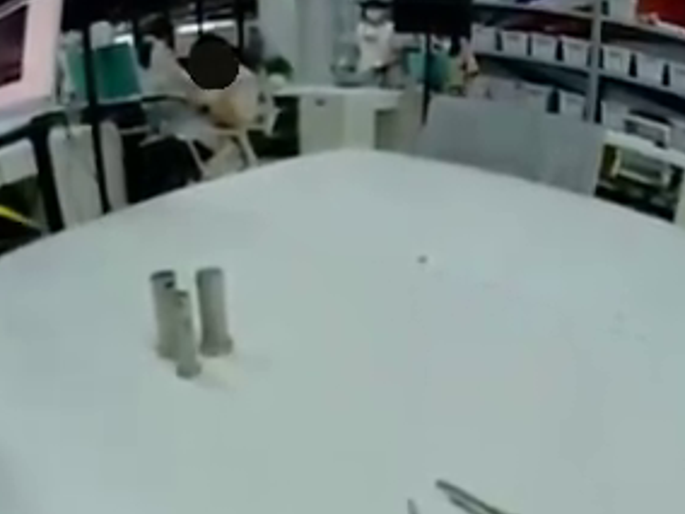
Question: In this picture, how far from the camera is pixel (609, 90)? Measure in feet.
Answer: 14.3

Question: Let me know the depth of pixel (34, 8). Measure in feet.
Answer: 2.3

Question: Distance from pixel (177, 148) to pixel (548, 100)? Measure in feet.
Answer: 12.7

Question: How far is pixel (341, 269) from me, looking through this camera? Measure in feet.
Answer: 1.7

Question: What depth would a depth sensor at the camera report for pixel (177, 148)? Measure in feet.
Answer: 8.1

